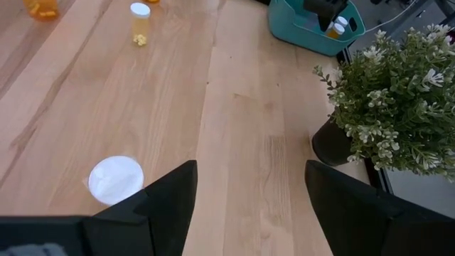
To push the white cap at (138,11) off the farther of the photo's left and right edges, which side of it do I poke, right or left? Left
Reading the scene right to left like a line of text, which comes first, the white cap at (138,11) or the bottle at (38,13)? The white cap
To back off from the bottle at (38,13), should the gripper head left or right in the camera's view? Right
